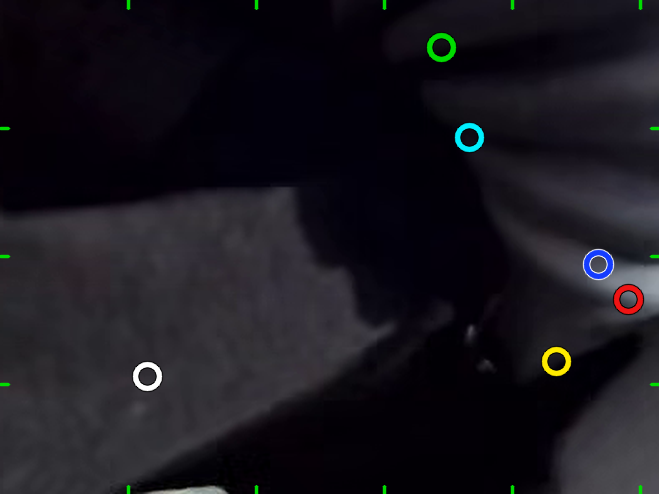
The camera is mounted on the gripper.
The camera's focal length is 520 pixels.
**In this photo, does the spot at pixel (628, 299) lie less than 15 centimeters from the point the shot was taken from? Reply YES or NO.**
YES.

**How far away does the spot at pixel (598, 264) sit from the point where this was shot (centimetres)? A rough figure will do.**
8 centimeters.

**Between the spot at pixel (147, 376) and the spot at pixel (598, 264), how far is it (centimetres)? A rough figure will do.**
8 centimeters.

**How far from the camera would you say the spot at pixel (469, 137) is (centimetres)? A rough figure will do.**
9 centimeters.

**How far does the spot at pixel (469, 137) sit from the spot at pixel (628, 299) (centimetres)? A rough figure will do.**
4 centimeters.

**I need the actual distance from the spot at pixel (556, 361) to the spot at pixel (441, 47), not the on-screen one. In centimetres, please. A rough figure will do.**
6 centimeters.

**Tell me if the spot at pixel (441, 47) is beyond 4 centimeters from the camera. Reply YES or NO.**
YES.

